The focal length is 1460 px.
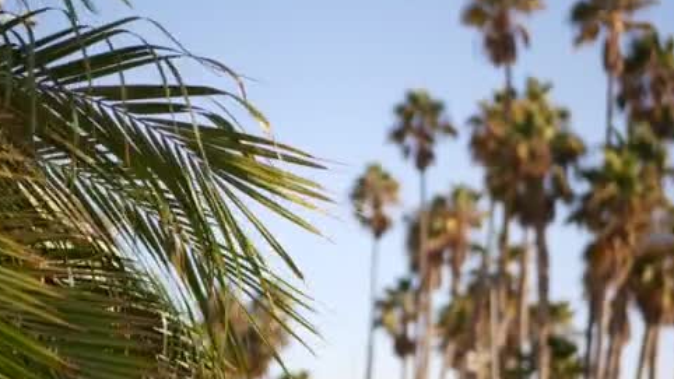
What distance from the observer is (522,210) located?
164 ft

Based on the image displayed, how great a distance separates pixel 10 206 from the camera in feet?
12.2

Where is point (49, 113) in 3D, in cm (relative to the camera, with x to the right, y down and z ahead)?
(-78, -21, 398)

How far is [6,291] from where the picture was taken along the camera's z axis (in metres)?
2.99

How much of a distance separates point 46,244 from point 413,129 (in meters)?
57.4

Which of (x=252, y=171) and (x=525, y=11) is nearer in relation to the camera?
(x=252, y=171)

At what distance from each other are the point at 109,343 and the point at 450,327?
60.7 m

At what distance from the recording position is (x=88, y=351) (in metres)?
3.31

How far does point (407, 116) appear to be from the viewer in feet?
199

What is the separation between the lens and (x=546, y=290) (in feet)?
166

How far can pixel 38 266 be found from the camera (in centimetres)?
345

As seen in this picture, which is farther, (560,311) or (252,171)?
(560,311)

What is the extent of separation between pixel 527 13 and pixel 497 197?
7.54 meters

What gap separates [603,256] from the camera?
43.9m

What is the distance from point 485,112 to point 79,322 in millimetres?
50134

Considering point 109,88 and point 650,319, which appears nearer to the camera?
point 109,88

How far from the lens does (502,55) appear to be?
54.4 m

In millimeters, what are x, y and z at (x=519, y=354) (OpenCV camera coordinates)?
(7166, 6480, 57410)

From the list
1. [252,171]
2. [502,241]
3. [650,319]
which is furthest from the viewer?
[502,241]

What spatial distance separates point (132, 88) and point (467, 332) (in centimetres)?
5870

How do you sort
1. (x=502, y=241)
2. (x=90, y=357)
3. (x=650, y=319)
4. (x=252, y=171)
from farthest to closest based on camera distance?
(x=502, y=241)
(x=650, y=319)
(x=252, y=171)
(x=90, y=357)

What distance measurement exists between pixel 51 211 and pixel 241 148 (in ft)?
1.76

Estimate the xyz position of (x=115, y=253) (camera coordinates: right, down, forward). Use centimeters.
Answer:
(-61, 18, 399)
